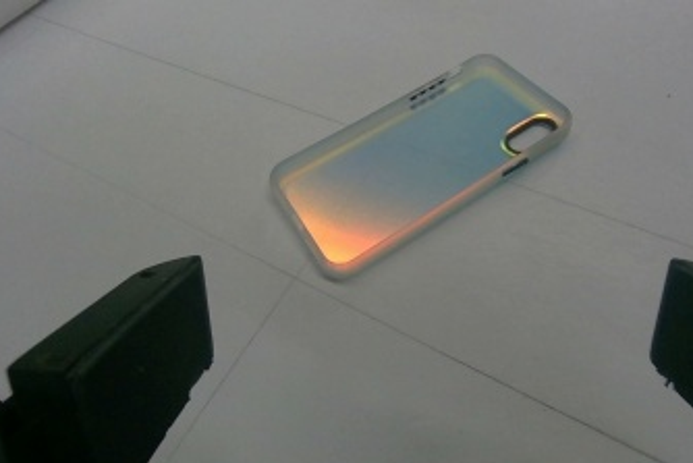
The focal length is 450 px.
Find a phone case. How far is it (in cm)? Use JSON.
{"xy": [374, 183], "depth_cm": 23.6}
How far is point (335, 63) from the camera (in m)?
0.286
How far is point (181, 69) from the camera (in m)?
0.300
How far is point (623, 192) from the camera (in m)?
0.217
